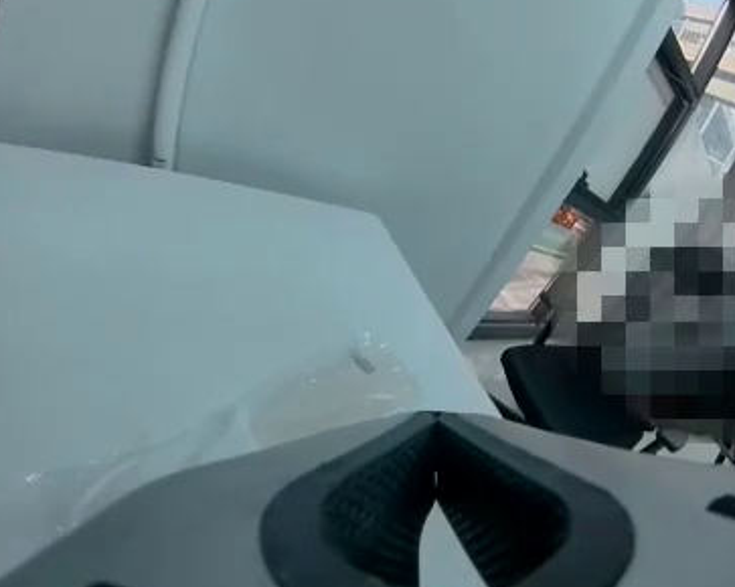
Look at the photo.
<question>Distance from camera: which is greater, the surface at (563, 239) or the surface at (377, 249)? Answer in JSON.</question>
<answer>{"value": "surface at (563, 239)"}</answer>
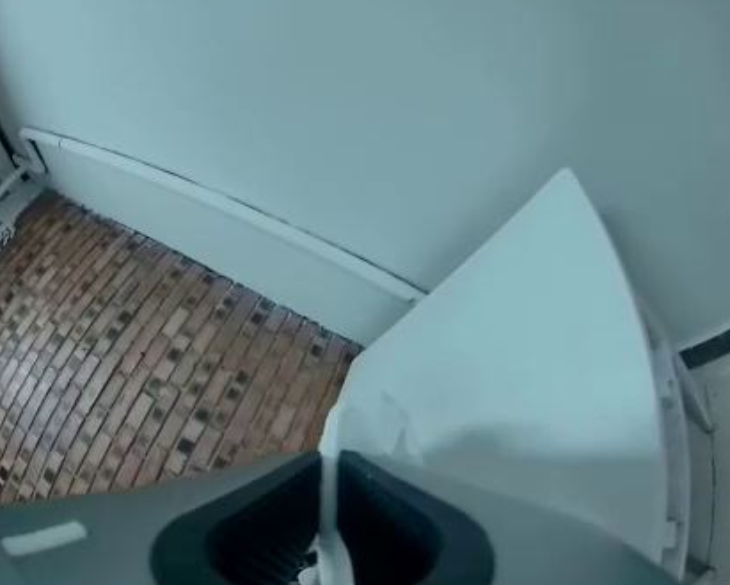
<question>Distance from camera: which is greater, the surface at (203, 303) or the surface at (325, 187)? Answer in JSON.</question>
<answer>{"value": "surface at (203, 303)"}</answer>
